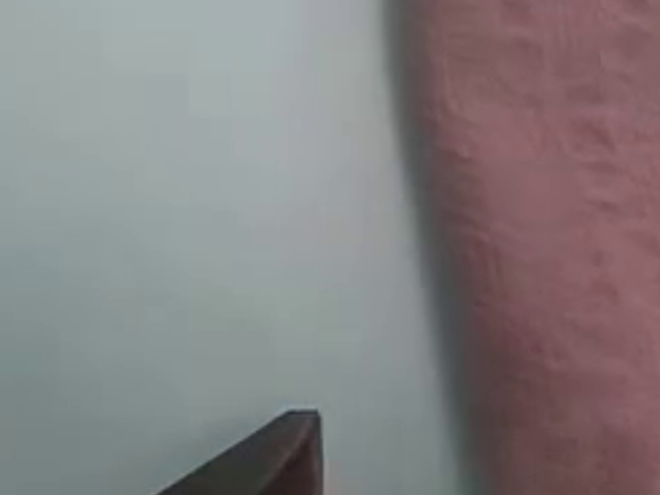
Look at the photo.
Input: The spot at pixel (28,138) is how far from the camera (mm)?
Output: around 115 millimetres
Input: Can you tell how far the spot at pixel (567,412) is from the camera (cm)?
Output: around 12.4 centimetres
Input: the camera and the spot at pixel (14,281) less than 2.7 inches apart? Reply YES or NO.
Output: NO
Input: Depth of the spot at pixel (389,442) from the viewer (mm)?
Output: around 123 millimetres
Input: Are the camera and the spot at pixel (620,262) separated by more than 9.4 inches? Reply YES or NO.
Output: NO
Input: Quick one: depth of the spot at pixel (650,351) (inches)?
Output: around 5.0 inches
